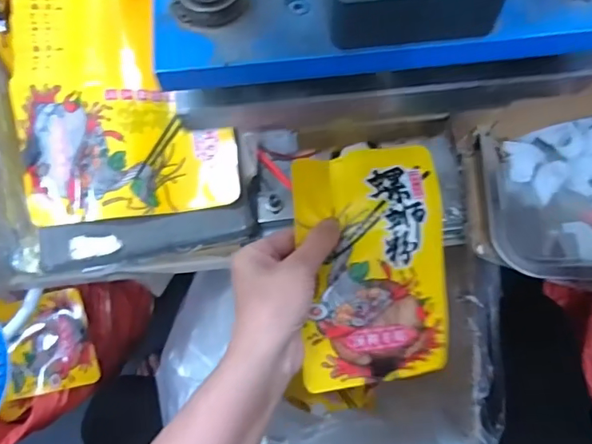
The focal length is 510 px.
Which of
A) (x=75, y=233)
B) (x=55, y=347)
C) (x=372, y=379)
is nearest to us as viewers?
(x=372, y=379)

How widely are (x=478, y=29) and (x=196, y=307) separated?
42.3 cm

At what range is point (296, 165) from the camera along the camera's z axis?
0.39 metres

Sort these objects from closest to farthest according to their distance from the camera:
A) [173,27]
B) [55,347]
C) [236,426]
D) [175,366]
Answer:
1. [173,27]
2. [236,426]
3. [175,366]
4. [55,347]

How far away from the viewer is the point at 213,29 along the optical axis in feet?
0.77

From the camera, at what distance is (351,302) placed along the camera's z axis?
36.4 centimetres

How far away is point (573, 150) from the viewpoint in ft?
1.49

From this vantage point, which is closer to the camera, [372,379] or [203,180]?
[372,379]

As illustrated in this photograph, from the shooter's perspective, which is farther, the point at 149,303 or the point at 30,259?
the point at 149,303

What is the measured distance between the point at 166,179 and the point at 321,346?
0.18 meters

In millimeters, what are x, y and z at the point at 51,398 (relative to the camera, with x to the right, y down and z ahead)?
(-290, 210, 602)

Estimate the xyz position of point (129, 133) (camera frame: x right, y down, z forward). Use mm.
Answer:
(-136, -72, 413)

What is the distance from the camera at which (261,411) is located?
0.32 meters

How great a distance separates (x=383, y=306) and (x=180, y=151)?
0.21 m

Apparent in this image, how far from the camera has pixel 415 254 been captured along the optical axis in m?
0.38

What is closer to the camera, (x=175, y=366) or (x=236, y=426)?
(x=236, y=426)

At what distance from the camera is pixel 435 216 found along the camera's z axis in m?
0.39

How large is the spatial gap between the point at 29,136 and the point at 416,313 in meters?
0.34

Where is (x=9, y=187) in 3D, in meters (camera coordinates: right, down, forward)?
(-0.251, -0.030, 0.444)

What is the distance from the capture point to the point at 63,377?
0.61 metres

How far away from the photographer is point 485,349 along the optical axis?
1.669 feet

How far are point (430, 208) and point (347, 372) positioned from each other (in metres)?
0.14

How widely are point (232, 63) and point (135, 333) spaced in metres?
0.61
